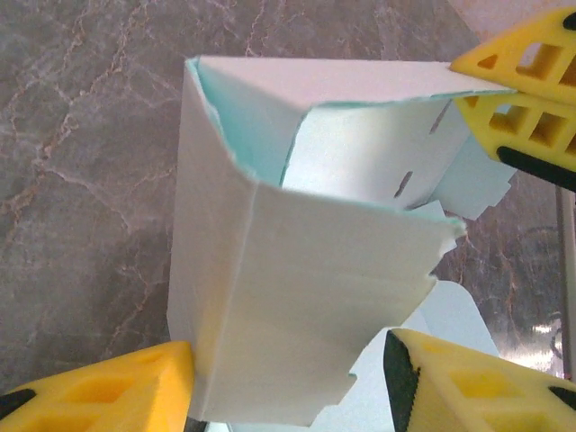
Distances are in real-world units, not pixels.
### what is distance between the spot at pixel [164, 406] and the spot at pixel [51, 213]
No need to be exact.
101 millimeters.

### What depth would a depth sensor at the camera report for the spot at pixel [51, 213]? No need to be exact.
133 millimeters.

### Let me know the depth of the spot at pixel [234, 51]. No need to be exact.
215 millimeters.

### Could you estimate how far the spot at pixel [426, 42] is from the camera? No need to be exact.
376 millimeters.

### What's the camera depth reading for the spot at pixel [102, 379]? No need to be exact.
65 millimeters.

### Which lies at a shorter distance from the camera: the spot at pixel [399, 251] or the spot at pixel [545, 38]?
The spot at pixel [399, 251].

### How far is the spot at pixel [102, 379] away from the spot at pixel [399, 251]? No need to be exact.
59 millimeters.

